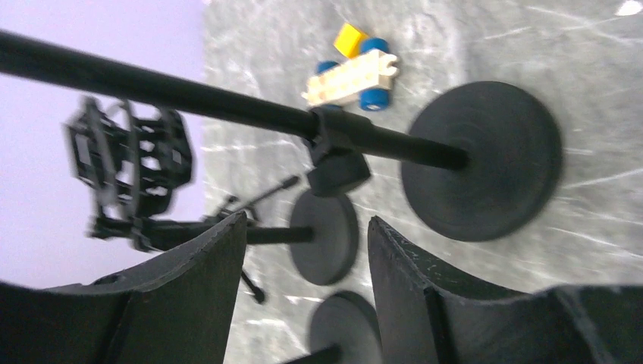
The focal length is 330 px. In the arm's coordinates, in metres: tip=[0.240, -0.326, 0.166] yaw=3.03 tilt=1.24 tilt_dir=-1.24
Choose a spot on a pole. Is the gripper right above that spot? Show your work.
Pole: pixel (227, 106)
Spot straight below the gripper: (462, 226)
Error right in the image ≈ 0.003 m
Error up in the image ≈ 0.044 m
Image right, in the arm's axes = (cos(yaw), sin(yaw)) = (cos(3.03), sin(3.03)) = (-0.994, 0.111)
Image up, in the arm's axes = (-sin(yaw), cos(yaw)) = (-0.111, -0.994)
Move = error right × image right + error up × image up = 0.003 × (-0.994, 0.111) + 0.044 × (-0.111, -0.994) = (-0.008, -0.043) m
New position = tip + move = (0.240, -0.326) + (-0.008, -0.043) = (0.232, -0.369) m
Distance to move = √((-0.008)² + (-0.043)²) = 0.044 m
Lined up (within 0.02 m)? 0.044 ≥ 0.02, so no
